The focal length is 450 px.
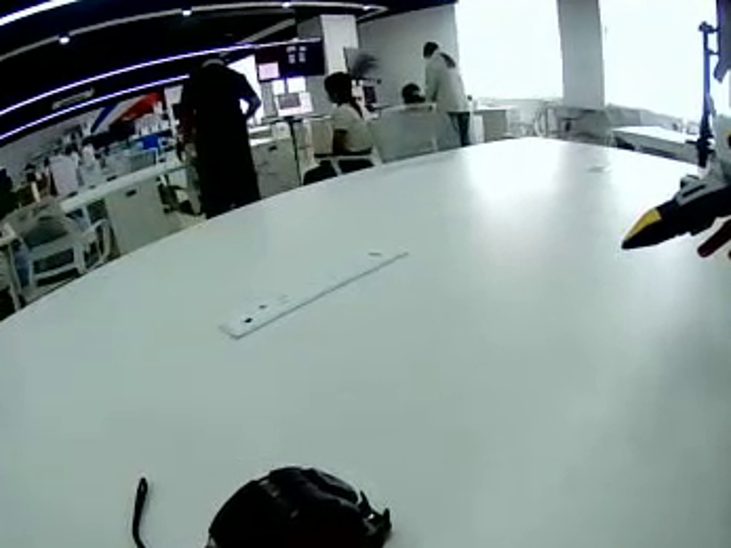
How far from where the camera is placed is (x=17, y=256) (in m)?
2.255

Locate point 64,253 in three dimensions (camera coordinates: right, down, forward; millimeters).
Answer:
(-1871, -229, 2331)

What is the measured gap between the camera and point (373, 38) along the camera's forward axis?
23.475 ft

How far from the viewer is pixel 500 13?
5.654 meters

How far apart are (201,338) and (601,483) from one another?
0.452 m

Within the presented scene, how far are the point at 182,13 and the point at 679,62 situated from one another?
6334mm

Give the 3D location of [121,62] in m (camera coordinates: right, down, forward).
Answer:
(-3.612, -3.383, 5.429)

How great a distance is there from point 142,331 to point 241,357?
0.195 metres

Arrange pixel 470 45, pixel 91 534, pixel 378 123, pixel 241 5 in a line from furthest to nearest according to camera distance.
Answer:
pixel 470 45 > pixel 241 5 > pixel 378 123 > pixel 91 534

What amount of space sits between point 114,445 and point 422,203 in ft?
2.469

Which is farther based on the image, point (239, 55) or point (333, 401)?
point (239, 55)

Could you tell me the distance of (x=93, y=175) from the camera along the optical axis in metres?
4.345

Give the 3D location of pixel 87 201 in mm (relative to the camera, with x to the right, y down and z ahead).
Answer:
(-1865, -589, 2578)

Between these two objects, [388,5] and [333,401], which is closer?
[333,401]

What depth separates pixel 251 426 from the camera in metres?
0.353

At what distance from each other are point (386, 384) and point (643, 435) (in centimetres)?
22.6

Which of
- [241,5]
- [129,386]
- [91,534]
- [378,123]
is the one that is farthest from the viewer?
[241,5]

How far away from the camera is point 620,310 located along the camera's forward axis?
1.501ft

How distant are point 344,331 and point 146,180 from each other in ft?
9.800

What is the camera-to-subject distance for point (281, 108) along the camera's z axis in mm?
3856

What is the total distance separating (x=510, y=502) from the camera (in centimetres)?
25.0

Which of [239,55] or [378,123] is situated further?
[239,55]

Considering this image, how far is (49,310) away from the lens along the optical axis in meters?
0.718
